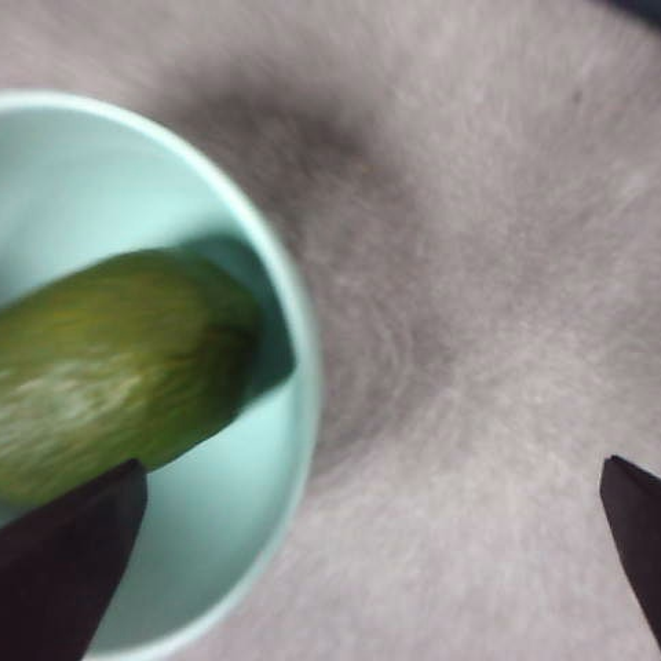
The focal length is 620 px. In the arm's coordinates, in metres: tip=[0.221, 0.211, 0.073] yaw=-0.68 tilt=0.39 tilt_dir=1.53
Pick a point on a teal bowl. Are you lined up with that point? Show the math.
Teal bowl: at (48, 182)
Going straight down, the gripper lands at: (418, 425)
Gap right in the picture ≈ -0.087 m
Gap up in the picture ≈ 0.062 m
Picture right, in the arm's axes = (cos(yaw), sin(yaw)) = (cos(-0.68), sin(-0.68)) = (0.778, -0.629)
Picture up, in the arm's axes = (-sin(yaw), cos(yaw)) = (0.629, 0.778)
Move = gap right × picture right + gap up × picture up = -0.087 × (0.778, -0.629) + 0.062 × (0.629, 0.778) = (-0.029, 0.103) m
Goal = tip + move = (0.221, 0.211) + (-0.029, 0.103) = (0.192, 0.314) m
Length of the move = √((-0.029)² + 0.103²) = 0.107 m
Lined up (within 0.02 m)? 0.107 ≥ 0.02, so no
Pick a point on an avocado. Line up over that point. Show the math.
Avocado: at (119, 364)
Going straight down, the gripper lands at: (418, 425)
Gap right in the picture ≈ -0.054 m
Gap up in the picture ≈ 0.021 m
Picture right, in the arm's axes = (cos(yaw), sin(yaw)) = (cos(-0.68), sin(-0.68)) = (0.778, -0.629)
Picture up, in the arm's axes = (-sin(yaw), cos(yaw)) = (0.629, 0.778)
Move = gap right × picture right + gap up × picture up = -0.054 × (0.778, -0.629) + 0.021 × (0.629, 0.778) = (-0.029, 0.050) m
Goal = tip + move = (0.221, 0.211) + (-0.029, 0.050) = (0.192, 0.261) m
Length of the move = √((-0.029)² + 0.050²) = 0.058 m
Lined up before moving (within 0.02 m)? 0.058 ≥ 0.02, so no
